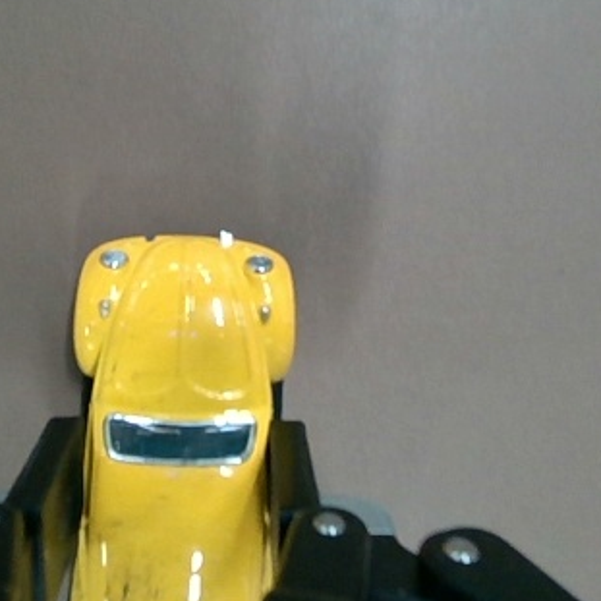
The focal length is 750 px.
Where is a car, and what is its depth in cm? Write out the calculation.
Location: (180, 441)
Endpoints: (86, 440), (267, 443)
Size in the image = √((267 - 86)² + (443 - 440)²) = 181 px
Physical size ≈ 3.5 cm
Depth = focal length · physical size / size in the image = 750 · 3.5 / 181 = 14.5 cm
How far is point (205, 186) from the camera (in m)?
0.18
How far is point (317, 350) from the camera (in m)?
0.18
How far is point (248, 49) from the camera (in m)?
0.17
